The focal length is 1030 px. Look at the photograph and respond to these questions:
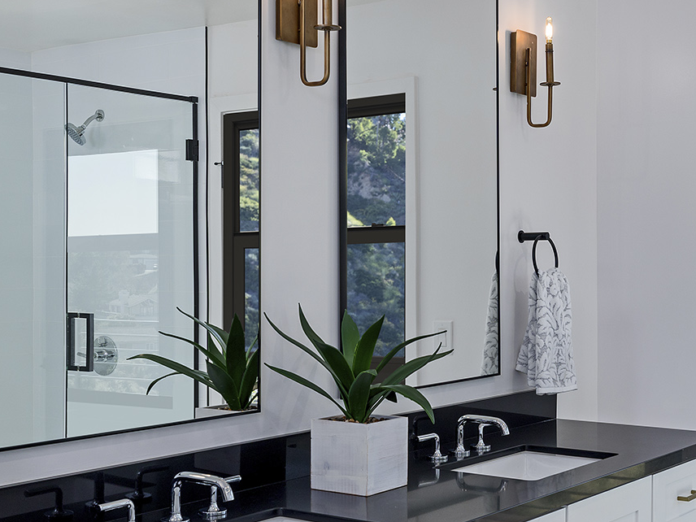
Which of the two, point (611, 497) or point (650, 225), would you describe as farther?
point (650, 225)

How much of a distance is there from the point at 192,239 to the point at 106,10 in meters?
0.47

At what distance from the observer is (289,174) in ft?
7.53

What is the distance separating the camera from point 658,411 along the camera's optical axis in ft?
10.7

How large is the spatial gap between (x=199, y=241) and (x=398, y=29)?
0.84 metres

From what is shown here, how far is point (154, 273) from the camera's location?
6.63 feet

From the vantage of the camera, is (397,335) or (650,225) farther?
(650,225)

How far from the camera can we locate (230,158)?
7.06ft

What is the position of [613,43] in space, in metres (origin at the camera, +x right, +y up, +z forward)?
(0.89, 0.73, 3.40)

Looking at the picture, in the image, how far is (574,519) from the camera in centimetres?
220

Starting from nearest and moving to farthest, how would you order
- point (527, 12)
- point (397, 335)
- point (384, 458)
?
1. point (384, 458)
2. point (397, 335)
3. point (527, 12)

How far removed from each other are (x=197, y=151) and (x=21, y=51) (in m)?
0.42

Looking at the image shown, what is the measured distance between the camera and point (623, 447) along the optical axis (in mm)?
2661

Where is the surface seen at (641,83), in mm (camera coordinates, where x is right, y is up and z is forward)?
(974, 588, 3337)

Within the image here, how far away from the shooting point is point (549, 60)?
2.99m

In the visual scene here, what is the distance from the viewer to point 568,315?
2.97 m

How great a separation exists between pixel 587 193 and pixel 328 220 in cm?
130

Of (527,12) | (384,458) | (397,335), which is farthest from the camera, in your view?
(527,12)

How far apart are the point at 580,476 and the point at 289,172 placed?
0.95 metres

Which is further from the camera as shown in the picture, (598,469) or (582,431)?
(582,431)

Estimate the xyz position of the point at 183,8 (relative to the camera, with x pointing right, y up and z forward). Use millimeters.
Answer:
(-325, 502, 2070)

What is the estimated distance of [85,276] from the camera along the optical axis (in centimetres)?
189

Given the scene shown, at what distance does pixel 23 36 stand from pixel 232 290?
0.65 m
